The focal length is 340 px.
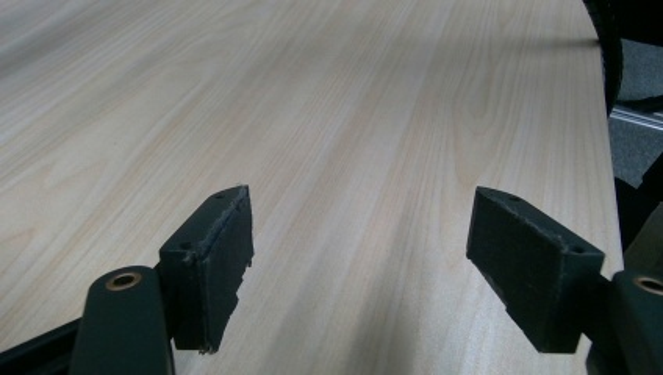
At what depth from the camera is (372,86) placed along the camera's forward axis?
0.205 meters

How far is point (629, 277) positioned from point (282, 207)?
0.396 feet

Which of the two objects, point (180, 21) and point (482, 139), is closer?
point (482, 139)

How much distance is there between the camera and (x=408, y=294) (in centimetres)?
13.4

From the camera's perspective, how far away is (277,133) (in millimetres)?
181

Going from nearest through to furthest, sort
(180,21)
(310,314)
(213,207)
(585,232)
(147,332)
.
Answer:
(147,332)
(213,207)
(310,314)
(585,232)
(180,21)

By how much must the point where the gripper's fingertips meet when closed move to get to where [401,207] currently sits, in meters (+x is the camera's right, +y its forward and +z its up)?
(0.022, 0.043, -0.001)

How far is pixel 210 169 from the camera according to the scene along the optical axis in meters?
0.166

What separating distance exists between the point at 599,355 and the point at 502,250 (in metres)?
0.028

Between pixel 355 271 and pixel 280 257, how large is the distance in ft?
0.103

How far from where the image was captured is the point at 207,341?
69mm

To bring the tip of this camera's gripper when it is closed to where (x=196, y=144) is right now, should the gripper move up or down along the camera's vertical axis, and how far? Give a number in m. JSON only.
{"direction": "up", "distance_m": 0.030}

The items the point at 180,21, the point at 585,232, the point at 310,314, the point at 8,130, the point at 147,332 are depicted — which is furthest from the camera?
the point at 180,21

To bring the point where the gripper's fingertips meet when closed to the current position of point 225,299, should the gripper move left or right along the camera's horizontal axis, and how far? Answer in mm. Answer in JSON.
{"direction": "left", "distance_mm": 34}

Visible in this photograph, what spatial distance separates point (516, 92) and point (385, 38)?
0.093 m

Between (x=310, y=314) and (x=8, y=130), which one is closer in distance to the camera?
(x=310, y=314)

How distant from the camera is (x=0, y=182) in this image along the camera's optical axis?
0.518ft

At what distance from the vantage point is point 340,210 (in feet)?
0.509

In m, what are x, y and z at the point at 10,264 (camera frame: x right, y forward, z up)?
(-0.129, 0.135, -0.031)

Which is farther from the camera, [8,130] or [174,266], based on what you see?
[8,130]

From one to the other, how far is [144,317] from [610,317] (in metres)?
0.082

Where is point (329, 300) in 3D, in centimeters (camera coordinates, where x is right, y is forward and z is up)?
(-0.1, 13.2, -4.4)

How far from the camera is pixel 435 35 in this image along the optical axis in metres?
0.239

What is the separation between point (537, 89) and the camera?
0.208 metres

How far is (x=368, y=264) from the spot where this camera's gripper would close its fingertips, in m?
0.037

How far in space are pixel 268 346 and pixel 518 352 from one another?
3.59 inches

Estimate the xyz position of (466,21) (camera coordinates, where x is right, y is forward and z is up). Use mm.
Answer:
(101, 252, 124)
